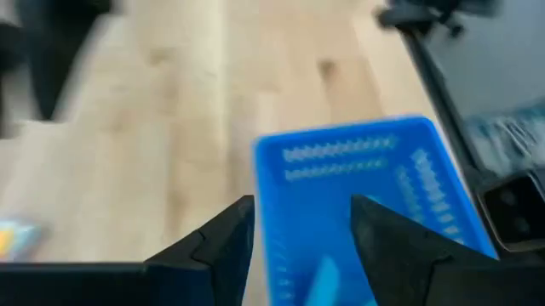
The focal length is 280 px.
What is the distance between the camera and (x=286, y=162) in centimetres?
18.4

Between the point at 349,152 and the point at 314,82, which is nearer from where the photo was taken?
the point at 349,152

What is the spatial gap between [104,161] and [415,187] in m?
0.238

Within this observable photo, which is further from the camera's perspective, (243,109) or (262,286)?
(243,109)

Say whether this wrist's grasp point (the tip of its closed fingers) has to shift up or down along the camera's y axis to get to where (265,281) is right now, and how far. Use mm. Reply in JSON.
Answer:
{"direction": "down", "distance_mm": 64}

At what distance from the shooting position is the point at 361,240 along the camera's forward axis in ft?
0.306

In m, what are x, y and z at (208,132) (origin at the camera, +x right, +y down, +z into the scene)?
(-0.056, -0.020, 0.232)

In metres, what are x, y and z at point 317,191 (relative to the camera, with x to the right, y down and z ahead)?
(0.031, 0.026, 0.203)

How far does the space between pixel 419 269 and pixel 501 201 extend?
0.514ft

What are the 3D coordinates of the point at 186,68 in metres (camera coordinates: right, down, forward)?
(-0.084, -0.084, 0.264)

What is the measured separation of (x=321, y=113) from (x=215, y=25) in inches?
6.02

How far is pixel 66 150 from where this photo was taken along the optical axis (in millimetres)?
232

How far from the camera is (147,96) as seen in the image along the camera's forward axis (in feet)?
0.827

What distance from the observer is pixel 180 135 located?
23.2 centimetres

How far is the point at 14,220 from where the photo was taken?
0.207 m

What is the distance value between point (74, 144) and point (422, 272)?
0.270 m

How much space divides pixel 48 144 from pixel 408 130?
285mm

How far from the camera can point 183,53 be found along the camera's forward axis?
0.273 metres

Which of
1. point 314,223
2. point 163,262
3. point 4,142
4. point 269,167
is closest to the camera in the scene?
point 163,262

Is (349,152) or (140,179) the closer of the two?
(349,152)

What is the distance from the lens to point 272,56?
26.5cm

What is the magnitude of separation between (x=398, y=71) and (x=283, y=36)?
11.6 cm

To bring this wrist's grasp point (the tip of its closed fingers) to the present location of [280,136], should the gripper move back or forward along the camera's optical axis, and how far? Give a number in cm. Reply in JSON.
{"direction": "forward", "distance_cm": 5.4}

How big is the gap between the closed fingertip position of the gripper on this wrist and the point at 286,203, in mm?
92

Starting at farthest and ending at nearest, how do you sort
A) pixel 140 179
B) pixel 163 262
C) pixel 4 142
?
1. pixel 4 142
2. pixel 140 179
3. pixel 163 262

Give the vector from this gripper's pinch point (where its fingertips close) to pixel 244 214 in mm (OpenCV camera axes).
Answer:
(-19, -1, -23)

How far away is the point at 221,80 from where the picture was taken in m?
0.256
